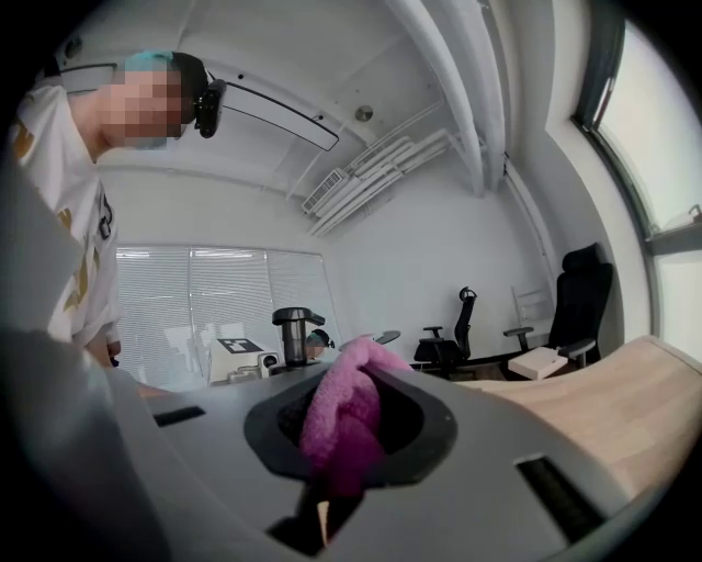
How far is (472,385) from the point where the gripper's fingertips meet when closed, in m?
0.59

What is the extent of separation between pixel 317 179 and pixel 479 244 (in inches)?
101.28

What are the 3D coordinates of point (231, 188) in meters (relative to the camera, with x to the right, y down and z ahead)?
(-1.973, -1.480, 2.074)

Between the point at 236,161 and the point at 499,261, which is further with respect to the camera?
the point at 236,161

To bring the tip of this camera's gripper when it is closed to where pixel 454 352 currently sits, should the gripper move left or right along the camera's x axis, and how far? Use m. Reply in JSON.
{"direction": "right", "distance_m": 1.043}

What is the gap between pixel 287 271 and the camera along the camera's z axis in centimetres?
249.7

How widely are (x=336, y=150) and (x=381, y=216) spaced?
120.2 cm

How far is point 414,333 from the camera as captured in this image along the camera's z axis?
215.8cm

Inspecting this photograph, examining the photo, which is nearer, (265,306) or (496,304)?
(496,304)

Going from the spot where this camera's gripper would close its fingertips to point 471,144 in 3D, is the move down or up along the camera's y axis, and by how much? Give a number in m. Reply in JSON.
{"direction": "up", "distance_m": 1.024}

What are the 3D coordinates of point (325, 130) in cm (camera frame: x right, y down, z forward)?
(-29.5, -145.4, 125.5)

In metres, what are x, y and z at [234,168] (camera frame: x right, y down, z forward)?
(-1.781, -1.649, 1.824)

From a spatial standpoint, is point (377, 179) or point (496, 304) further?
point (377, 179)

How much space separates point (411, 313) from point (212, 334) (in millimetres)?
2531

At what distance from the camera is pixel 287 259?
2556 millimetres

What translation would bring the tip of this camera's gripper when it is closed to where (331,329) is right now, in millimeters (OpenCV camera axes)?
(-403, 781, 2642)

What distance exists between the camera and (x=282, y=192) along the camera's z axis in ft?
9.11

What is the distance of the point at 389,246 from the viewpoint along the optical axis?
7.906 ft

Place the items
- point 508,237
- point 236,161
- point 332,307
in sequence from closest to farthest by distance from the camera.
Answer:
point 508,237 < point 236,161 < point 332,307

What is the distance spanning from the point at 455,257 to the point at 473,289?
42.9 cm

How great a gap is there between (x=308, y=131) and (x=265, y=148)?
1018 mm

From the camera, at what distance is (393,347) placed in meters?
2.37

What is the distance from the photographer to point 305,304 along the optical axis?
2.55 metres

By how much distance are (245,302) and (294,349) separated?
90.10 inches

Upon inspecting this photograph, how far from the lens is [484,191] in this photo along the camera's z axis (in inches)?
59.01

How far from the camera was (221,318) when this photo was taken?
164.4cm

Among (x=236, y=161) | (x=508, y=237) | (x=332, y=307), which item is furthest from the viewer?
(x=332, y=307)
